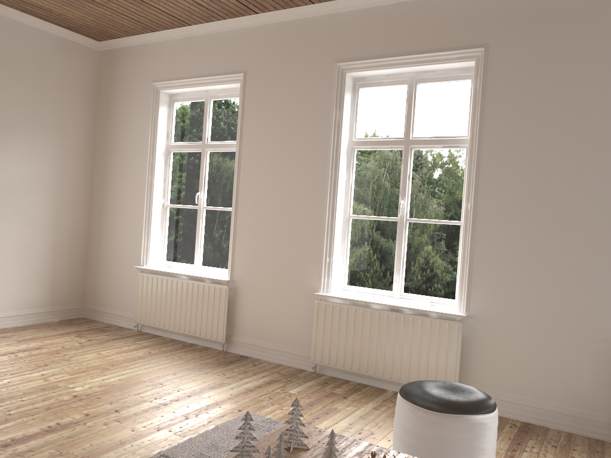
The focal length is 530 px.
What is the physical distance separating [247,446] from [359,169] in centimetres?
290

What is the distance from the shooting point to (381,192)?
4413mm

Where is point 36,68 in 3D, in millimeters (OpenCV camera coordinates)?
(-2724, -1624, 5362)

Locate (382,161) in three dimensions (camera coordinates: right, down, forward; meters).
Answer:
(0.64, -0.56, 4.42)

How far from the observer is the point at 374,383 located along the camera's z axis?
416 cm

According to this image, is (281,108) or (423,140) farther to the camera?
(281,108)

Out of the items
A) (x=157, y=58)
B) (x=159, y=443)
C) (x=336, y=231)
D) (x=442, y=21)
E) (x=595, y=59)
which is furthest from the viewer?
(x=157, y=58)

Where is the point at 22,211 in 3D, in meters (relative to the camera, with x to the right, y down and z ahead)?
(-2.85, -0.18, 5.34)

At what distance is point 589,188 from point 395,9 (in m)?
1.99

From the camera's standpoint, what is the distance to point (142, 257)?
18.2ft

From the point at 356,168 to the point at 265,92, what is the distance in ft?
3.64

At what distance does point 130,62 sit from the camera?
5.71m

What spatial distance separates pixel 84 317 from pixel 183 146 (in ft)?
7.46

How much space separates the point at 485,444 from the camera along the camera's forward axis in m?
2.56

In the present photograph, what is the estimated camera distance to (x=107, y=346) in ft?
15.7

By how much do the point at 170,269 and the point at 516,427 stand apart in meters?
3.49

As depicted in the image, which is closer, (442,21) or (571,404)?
(571,404)

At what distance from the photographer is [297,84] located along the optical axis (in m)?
4.62

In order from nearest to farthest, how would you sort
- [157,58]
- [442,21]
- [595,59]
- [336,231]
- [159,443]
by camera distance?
[159,443], [595,59], [442,21], [336,231], [157,58]

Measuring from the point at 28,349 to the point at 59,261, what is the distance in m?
1.41

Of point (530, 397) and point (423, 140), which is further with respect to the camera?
point (423, 140)

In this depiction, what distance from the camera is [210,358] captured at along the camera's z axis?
4635mm

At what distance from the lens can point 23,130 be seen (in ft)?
17.3
